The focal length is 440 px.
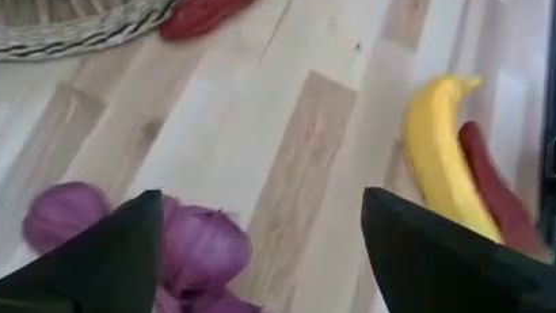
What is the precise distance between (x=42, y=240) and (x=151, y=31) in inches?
7.49

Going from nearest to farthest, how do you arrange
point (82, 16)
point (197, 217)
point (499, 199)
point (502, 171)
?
point (197, 217)
point (82, 16)
point (499, 199)
point (502, 171)

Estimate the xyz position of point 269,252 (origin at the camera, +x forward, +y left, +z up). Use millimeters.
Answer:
(318, 8, -68)

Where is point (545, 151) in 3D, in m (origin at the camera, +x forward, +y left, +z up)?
(0.437, -0.245, 0.006)

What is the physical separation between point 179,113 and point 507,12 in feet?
1.281

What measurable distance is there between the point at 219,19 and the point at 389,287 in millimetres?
312

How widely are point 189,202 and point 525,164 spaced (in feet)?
1.033

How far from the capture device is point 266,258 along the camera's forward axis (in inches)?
12.46

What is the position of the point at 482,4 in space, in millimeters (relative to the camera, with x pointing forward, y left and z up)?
(497, -219, 166)

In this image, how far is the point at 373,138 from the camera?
0.384 metres

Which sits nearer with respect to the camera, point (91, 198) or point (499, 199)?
point (91, 198)

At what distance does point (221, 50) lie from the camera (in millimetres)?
364

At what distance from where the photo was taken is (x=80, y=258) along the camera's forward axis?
0.067m

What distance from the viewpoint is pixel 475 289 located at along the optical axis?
0.070 meters

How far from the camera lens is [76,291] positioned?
59 mm

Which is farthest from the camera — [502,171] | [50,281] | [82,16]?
[502,171]

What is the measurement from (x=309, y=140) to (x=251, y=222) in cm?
8.6

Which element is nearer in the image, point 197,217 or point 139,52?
point 197,217

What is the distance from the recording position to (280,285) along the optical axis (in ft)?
1.027

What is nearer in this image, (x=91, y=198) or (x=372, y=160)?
(x=91, y=198)

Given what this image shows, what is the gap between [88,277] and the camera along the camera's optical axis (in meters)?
0.062

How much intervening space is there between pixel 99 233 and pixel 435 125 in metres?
0.333

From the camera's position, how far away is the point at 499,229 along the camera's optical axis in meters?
0.366
